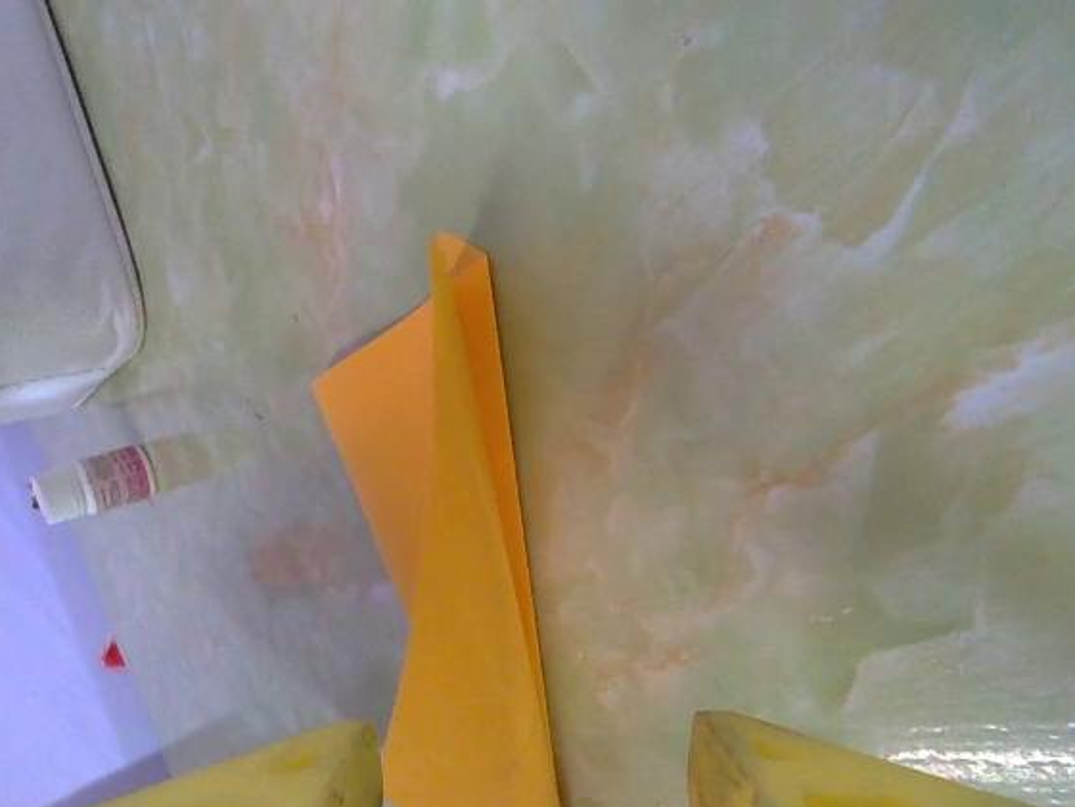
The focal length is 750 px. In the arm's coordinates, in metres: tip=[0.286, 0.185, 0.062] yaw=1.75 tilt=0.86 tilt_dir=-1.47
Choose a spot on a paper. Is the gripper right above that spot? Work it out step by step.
Paper: pixel (414, 403)
Spot straight below the gripper: (763, 601)
Error right in the picture ≈ -0.095 m
Error up in the picture ≈ 0.015 m
Picture right, in the arm's axes = (cos(yaw), sin(yaw)) = (cos(1.75), sin(1.75)) = (-0.178, 0.984)
Picture up, in the arm's axes = (-sin(yaw), cos(yaw)) = (-0.984, -0.178)
Move = error right × picture right + error up × picture up = -0.095 × (-0.178, 0.984) + 0.015 × (-0.984, -0.178) = (0.002, -0.096) m
Goal = tip + move = (0.286, 0.185) + (0.002, -0.096) = (0.288, 0.089) m
Length of the move = √(0.002² + (-0.096)²) = 0.096 m
Lined up (within 0.02 m)? 0.096 ≥ 0.02, so no
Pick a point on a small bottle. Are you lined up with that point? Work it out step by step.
Small bottle: pixel (129, 474)
Spot straight below the gripper: (763, 601)
Error right in the picture ≈ -0.342 m
Error up in the picture ≈ -0.071 m, after correcting for the viewing angle (in raw pixels, the point is above the landing spot)
Picture right, in the arm's axes = (cos(yaw), sin(yaw)) = (cos(1.75), sin(1.75)) = (-0.178, 0.984)
Picture up, in the arm's axes = (-sin(yaw), cos(yaw)) = (-0.984, -0.178)
Move = error right × picture right + error up × picture up = -0.342 × (-0.178, 0.984) + (-0.071) × (-0.984, -0.178) = (0.131, -0.324) m
Goal = tip + move = (0.286, 0.185) + (0.131, -0.324) = (0.417, -0.139) m
Length of the move = √(0.131² + (-0.324)²) = 0.349 m
Lined up (within 0.02 m)? 0.349 ≥ 0.02, so no
